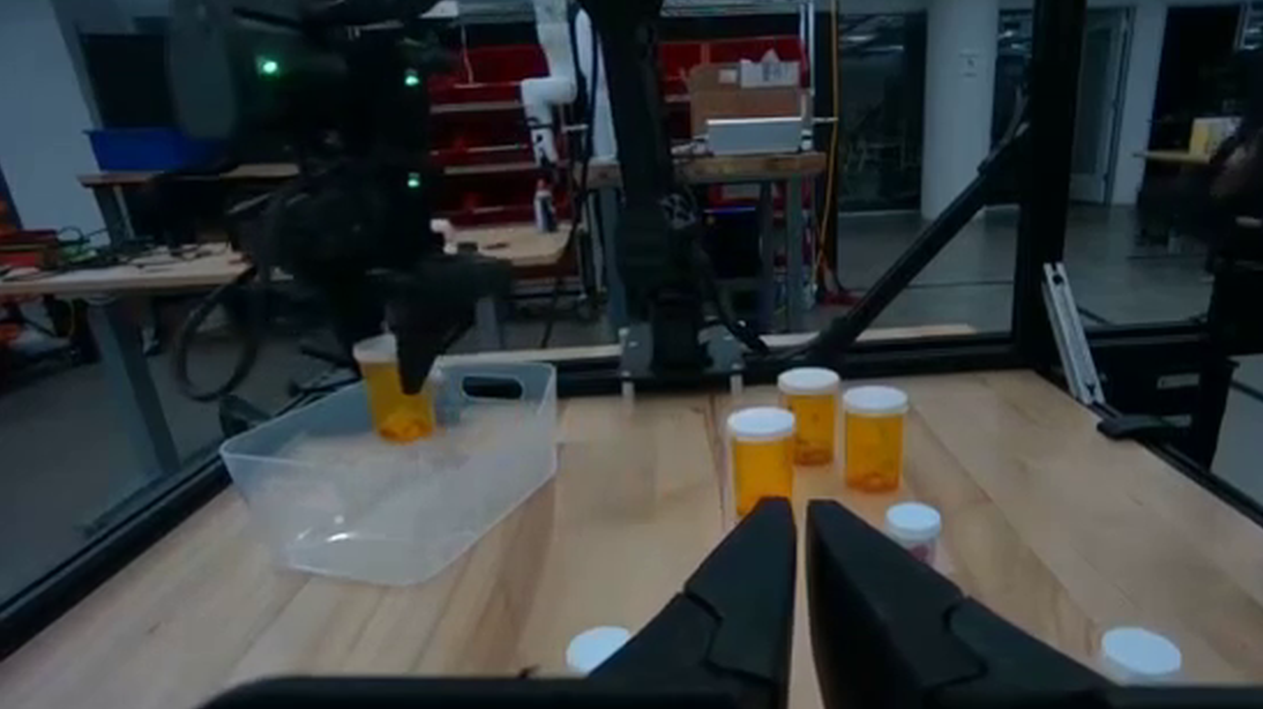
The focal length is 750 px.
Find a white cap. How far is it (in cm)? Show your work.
Position in the image: (760, 423)
Edges: (728, 423), (795, 423)
Span in pixels = 795 - 728 = 67 px
Actual span ≈ 4.4 cm
Depth = focal length × actual span / span in pixels = 750 × 4.4 / 67 = 49.3 cm
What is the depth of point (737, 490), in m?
0.503
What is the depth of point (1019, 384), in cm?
73.7
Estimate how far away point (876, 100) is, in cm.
490.6
